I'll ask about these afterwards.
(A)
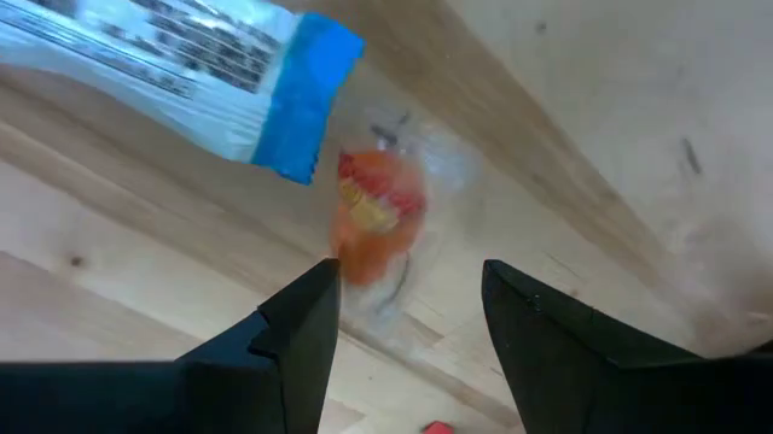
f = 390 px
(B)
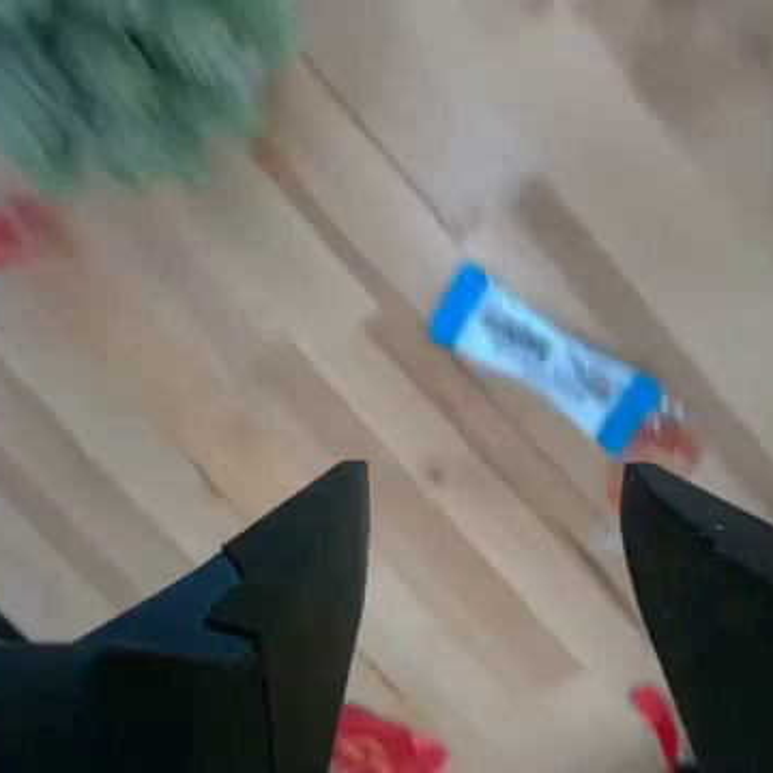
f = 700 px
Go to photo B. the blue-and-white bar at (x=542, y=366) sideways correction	right 27 mm
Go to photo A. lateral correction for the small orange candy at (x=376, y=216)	left
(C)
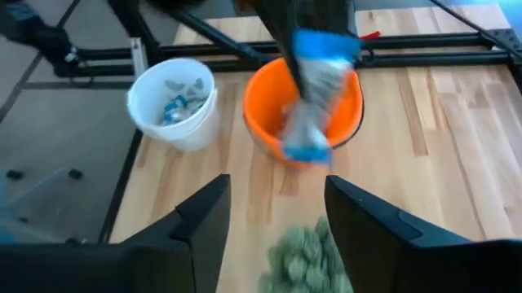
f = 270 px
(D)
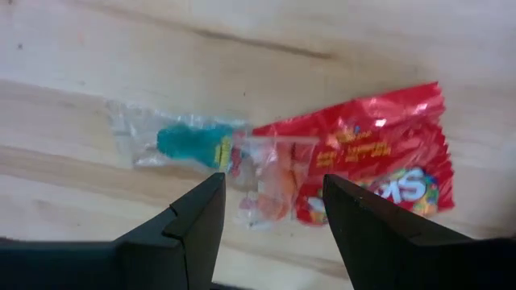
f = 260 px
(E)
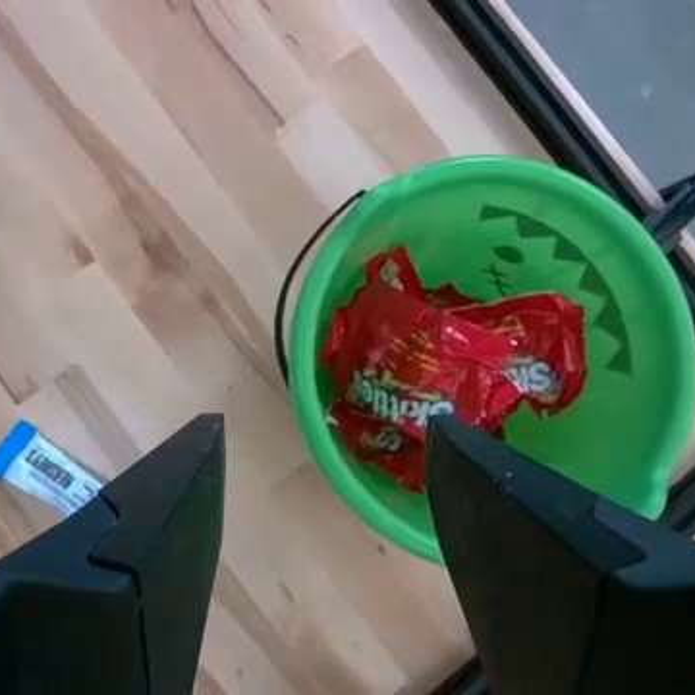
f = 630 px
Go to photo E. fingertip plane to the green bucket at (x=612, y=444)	147 mm
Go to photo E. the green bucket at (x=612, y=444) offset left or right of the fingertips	right 136 mm
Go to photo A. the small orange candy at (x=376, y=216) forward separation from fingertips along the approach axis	6 mm
